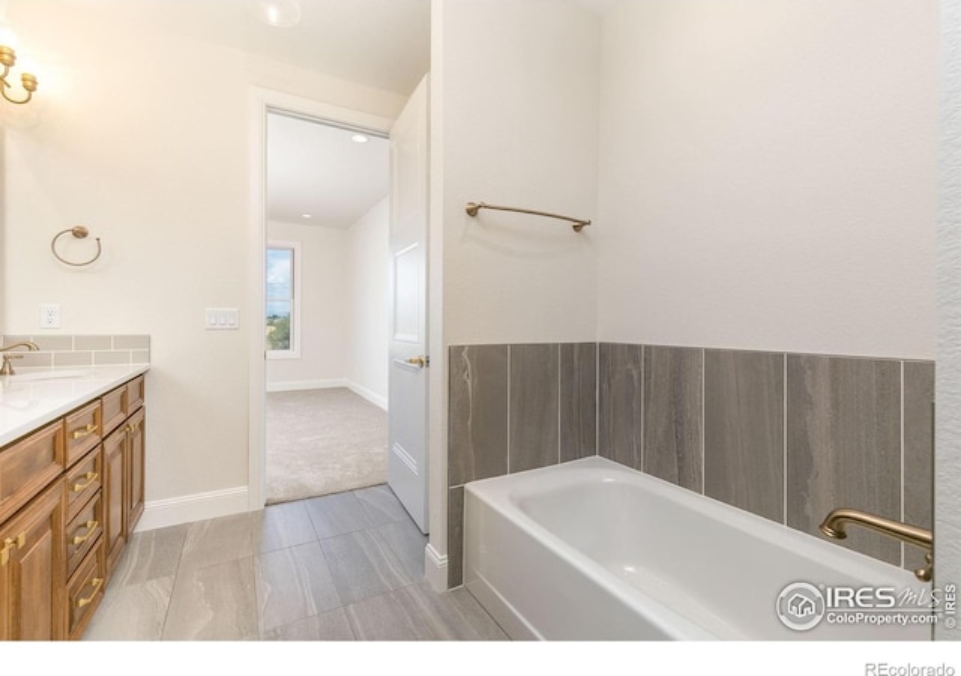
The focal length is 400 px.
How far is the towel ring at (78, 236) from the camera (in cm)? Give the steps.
Opposite edges: (49, 246), (102, 246)
Actual size ≈ 25.4 cm
Size in the image = 102 - 49 = 53 px
Distance = focal length · actual size / size in the image = 400 · 25.4 / 53 = 191.7 cm
